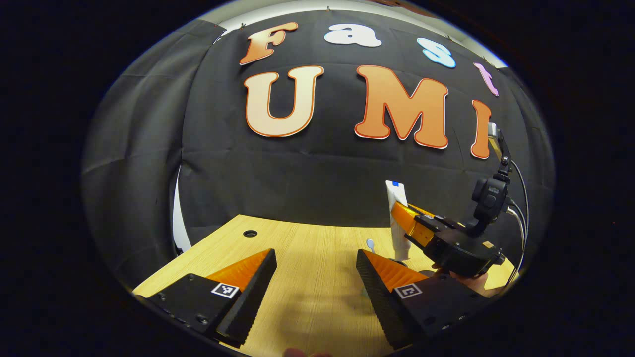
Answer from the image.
- Is pixel (447, 129) set back farther from the camera than pixel (259, 219)?
- no
- How far is it from the black cloth wall at (308, 184) over to pixel (427, 130)? Tell me briefly.
- Around 523 mm.
- need distance pixel (349, 144) to pixel (216, 251)
Tell me briefly.
- Approximately 627 mm.
